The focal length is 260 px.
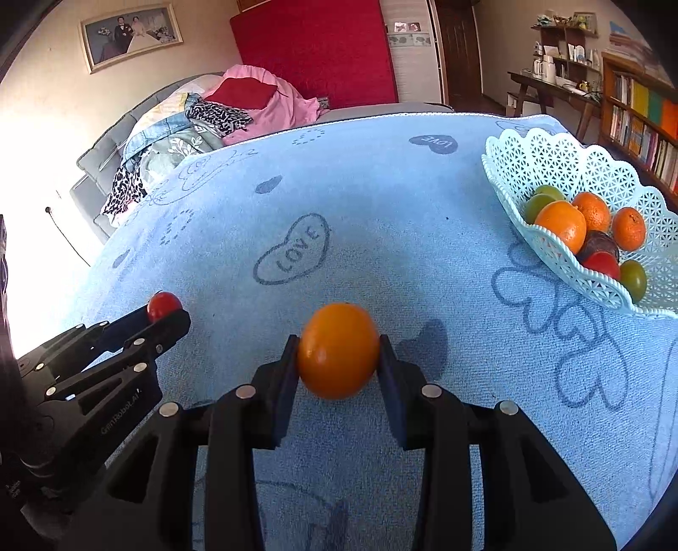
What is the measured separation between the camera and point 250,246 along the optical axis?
224mm

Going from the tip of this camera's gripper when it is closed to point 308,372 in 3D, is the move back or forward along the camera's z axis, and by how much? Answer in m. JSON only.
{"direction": "back", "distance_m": 0.028}

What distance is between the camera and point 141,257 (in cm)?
26.2

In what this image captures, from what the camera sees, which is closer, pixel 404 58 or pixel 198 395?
pixel 198 395

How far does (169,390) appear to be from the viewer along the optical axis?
14.6 centimetres

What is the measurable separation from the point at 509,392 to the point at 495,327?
1.59 inches

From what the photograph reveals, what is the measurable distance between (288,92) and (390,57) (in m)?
1.406

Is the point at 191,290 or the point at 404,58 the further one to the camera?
the point at 404,58

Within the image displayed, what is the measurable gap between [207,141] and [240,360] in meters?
1.084

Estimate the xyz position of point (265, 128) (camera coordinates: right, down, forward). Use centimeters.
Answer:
(-38.0, -81.2, 121.6)

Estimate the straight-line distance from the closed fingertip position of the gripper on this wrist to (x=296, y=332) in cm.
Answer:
4.0

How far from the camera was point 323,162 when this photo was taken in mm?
302

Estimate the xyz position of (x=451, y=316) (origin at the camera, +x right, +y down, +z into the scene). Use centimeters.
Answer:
(6.9, 2.3, 14.2)

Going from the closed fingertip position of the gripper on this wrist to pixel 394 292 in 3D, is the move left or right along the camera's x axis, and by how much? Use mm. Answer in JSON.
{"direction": "right", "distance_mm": 36}

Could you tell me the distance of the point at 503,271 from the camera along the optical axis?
0.151m

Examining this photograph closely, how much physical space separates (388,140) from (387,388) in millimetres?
327

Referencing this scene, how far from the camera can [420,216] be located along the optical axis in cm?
20.2

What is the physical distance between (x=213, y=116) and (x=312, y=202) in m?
1.235

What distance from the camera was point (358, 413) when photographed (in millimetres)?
121

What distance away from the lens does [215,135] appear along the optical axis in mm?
940

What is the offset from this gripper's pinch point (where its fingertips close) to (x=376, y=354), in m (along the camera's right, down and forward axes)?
(0.016, -0.004, -0.022)

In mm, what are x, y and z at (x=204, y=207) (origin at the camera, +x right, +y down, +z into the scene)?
(-166, -89, 292)

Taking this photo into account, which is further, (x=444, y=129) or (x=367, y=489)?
(x=444, y=129)

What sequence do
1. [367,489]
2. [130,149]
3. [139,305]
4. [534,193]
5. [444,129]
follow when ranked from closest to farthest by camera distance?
1. [367,489]
2. [534,193]
3. [139,305]
4. [444,129]
5. [130,149]

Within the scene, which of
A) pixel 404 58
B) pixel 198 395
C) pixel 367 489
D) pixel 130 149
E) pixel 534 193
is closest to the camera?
pixel 367 489

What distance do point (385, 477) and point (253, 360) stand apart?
0.103 meters

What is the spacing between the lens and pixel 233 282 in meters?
0.199
